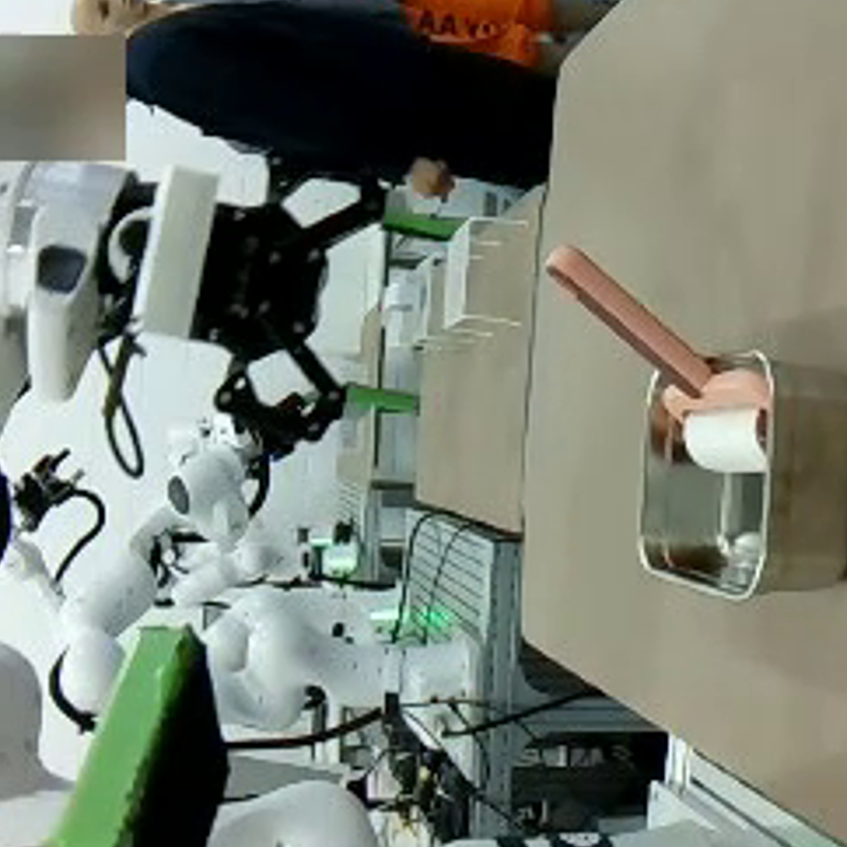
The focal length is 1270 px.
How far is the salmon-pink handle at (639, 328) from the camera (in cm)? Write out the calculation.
True size ≈ 10.9 cm
Endpoints: (551, 252), (705, 385)
Size in pixels = √((705 - 551)² + (385 - 252)²) = 203 px
Distance from the camera = focal length × true size / size in pixels = 1270 × 10.9 / 203 = 68.2 cm
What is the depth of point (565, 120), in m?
1.26
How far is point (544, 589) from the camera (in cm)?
117.3
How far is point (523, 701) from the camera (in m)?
2.12
